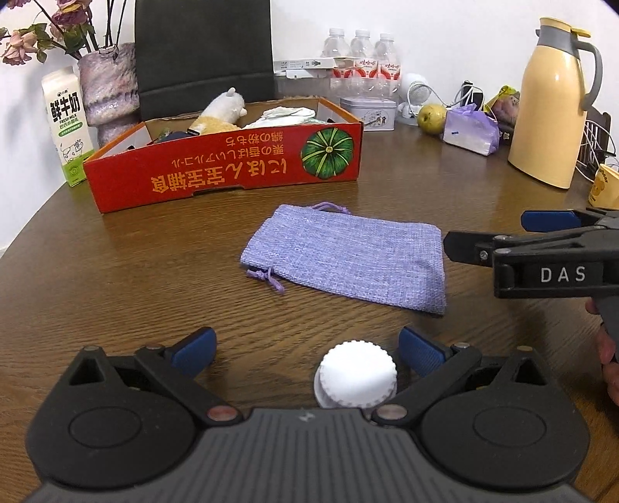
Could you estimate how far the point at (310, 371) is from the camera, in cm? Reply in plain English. The camera is separated from the point at (310, 371) by 14.2 centimeters.
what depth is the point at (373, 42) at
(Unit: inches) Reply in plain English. Seen from the camera, the point at (373, 42) lies at a depth of 20.7 inches.
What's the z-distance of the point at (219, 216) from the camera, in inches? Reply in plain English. The depth of the point at (219, 216) is 10.6 inches.
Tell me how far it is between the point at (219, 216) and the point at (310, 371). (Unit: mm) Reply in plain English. The distance of the point at (219, 216) from the point at (310, 371) is about 184 millimeters.
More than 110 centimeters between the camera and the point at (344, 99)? No
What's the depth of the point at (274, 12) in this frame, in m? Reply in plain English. From the viewpoint of this photo, the point at (274, 12) is 0.446 meters away.
